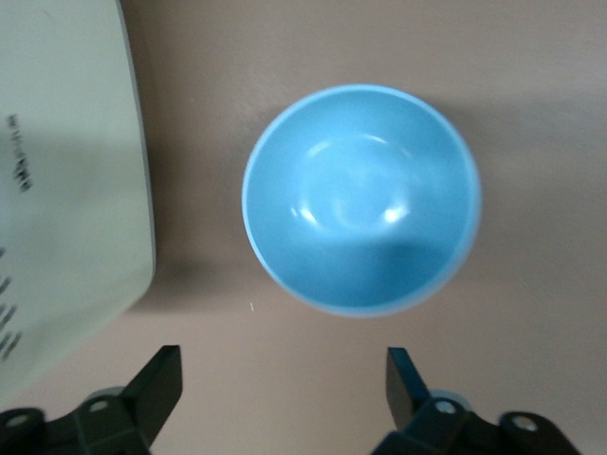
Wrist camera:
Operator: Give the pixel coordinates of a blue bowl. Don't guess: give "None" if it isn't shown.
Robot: <362, 198>
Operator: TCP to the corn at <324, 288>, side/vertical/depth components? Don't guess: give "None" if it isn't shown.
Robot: None
